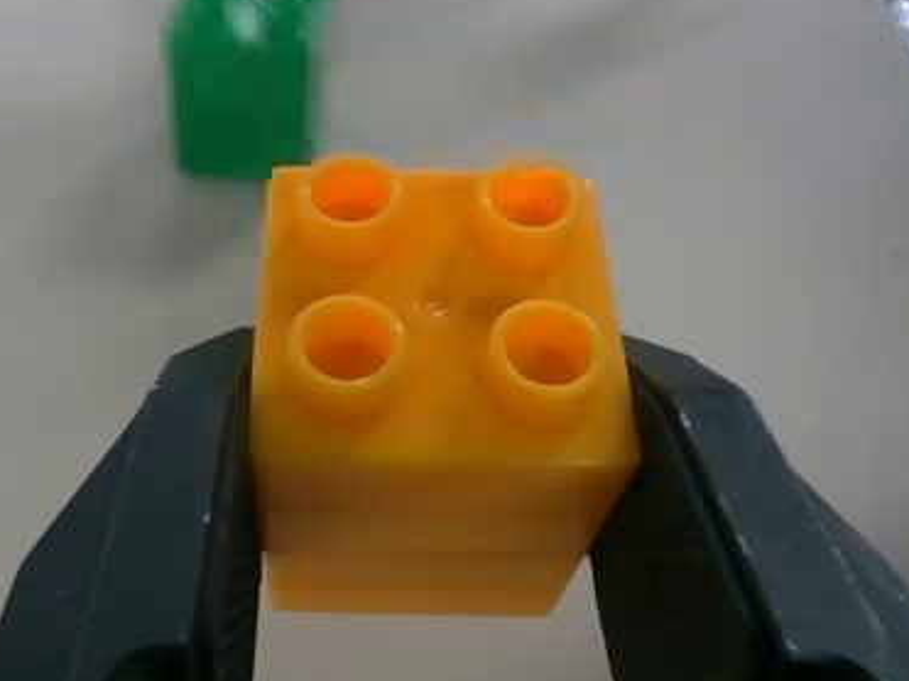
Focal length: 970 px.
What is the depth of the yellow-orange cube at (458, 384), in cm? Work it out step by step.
Actual span ≈ 3.2 cm
Endpoints: (253, 384), (628, 384)
Apparent span = 628 − 253 = 375 px
Depth = focal length × actual span ÷ apparent span = 970 × 3.2 ÷ 375 = 8.3 cm
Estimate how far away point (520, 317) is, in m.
0.081
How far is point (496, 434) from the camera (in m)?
0.079
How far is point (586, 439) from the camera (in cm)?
7.9
